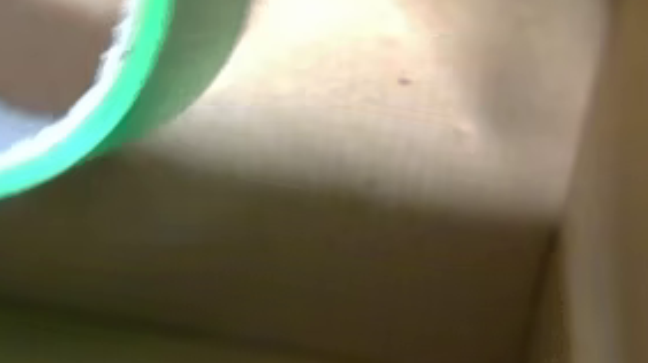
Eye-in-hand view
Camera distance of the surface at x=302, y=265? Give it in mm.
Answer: 195 mm.
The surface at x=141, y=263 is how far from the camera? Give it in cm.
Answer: 20.4 cm.
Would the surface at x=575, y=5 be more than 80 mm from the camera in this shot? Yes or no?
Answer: Yes.
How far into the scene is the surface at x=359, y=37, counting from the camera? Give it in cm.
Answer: 17.7 cm.
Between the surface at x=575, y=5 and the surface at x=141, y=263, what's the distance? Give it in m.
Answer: 0.127 m.
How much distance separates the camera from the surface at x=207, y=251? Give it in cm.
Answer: 20.0 cm.
